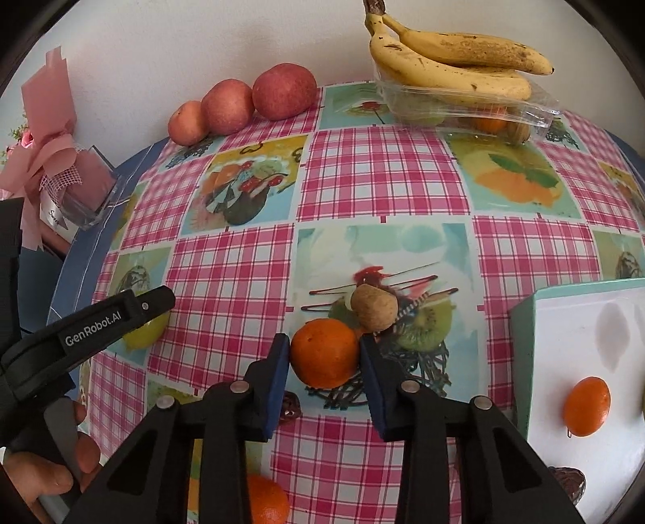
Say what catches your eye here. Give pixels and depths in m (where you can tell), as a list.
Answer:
- clear tray (536,111)
- white box (564,323)
- orange (325,352): 0.107 m
- brown kiwi (374,306): 0.118 m

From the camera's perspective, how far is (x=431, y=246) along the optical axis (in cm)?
14.2

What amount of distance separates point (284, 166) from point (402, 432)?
211mm

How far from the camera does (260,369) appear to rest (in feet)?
0.30

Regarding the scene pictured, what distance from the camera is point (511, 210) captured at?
13.2 cm

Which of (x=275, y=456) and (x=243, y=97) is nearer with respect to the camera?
(x=275, y=456)

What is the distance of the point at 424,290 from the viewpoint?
13.5cm

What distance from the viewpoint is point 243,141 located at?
0.820 feet

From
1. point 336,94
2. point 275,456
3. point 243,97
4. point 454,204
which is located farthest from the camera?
point 336,94

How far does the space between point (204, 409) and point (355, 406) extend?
0.08 meters

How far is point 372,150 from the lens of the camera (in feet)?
0.61

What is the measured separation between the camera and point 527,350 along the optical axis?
85mm

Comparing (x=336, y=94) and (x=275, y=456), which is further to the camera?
(x=336, y=94)

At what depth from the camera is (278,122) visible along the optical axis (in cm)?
25.3

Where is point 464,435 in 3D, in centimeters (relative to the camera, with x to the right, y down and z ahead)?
(4.9, 5.4, 6.1)

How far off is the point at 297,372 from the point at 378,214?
11.0cm

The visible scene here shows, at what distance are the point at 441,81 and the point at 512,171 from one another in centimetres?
9.2

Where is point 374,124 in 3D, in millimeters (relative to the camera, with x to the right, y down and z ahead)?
(53, -153, 211)
